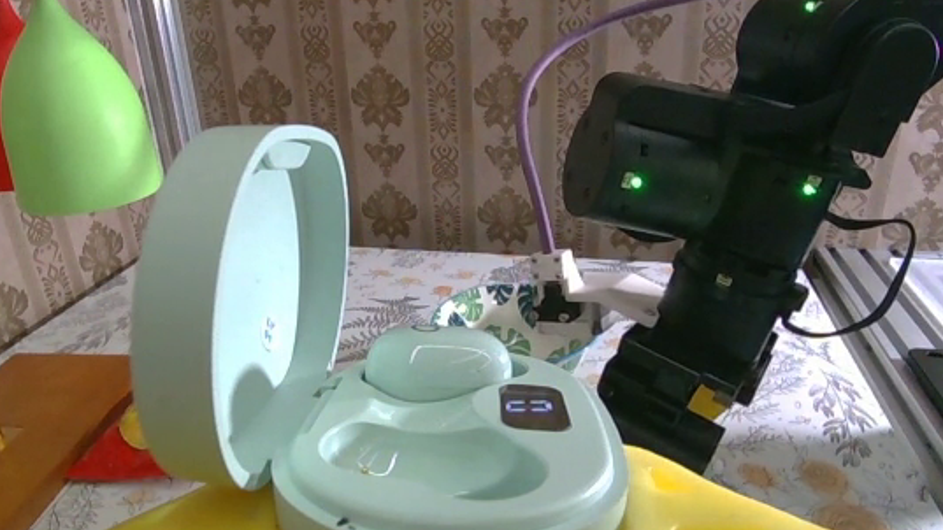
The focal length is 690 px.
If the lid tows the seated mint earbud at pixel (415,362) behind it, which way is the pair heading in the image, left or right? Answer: left
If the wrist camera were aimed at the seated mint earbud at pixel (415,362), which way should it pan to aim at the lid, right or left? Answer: left
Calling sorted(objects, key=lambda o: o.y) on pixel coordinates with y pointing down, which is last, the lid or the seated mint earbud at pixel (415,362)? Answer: the seated mint earbud
